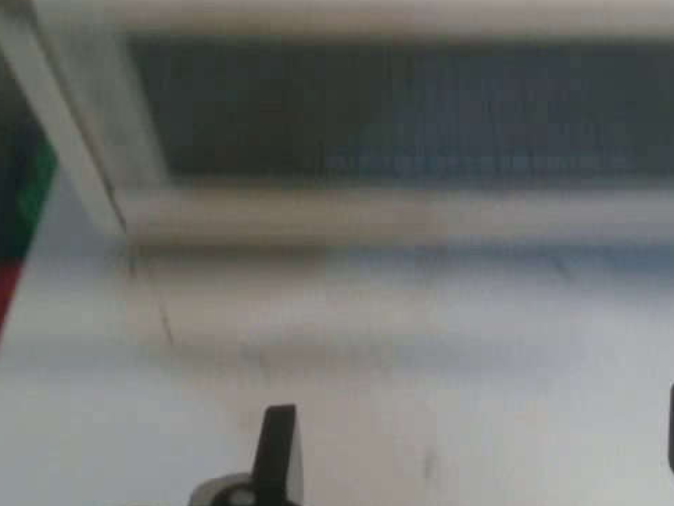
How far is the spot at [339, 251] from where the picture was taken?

Depth: 0.578 metres.

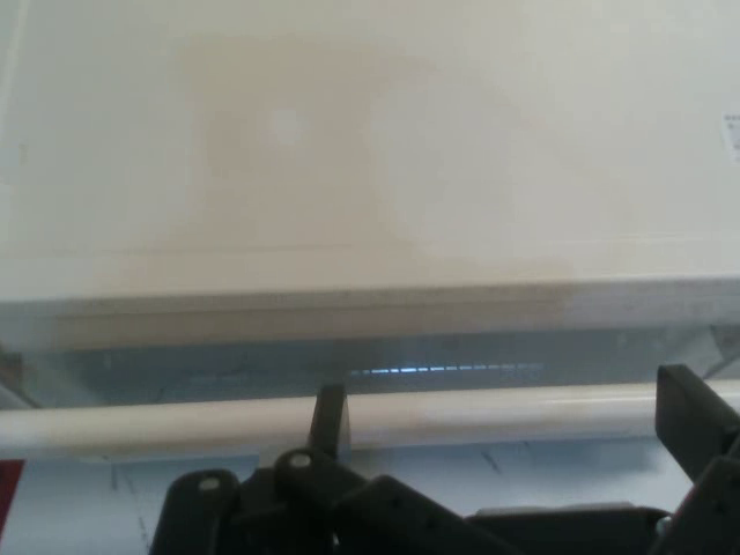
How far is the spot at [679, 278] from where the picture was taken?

Depth: 0.300 metres.

